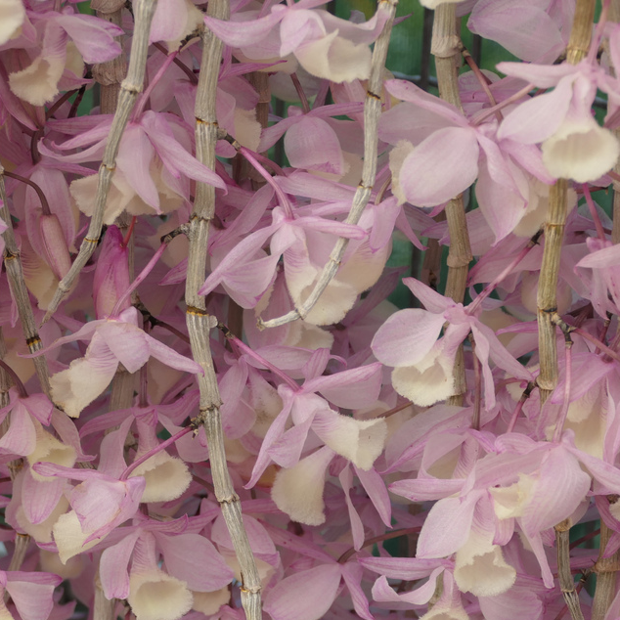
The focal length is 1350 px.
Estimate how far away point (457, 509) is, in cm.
44.0
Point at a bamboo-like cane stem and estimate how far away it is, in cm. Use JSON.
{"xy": [117, 401], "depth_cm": 49.7}
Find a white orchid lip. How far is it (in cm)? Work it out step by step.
Location: (581, 151)
Endpoints: (542, 155), (619, 148)
Apparent size = √((619 - 542)² + (155 - 148)²) = 77 px
True size ≈ 2.4 cm
Distance = focal length × true size / apparent size = 1350 × 2.4 / 77 = 42.1 cm
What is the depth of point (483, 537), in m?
0.437
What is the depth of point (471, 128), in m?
0.433
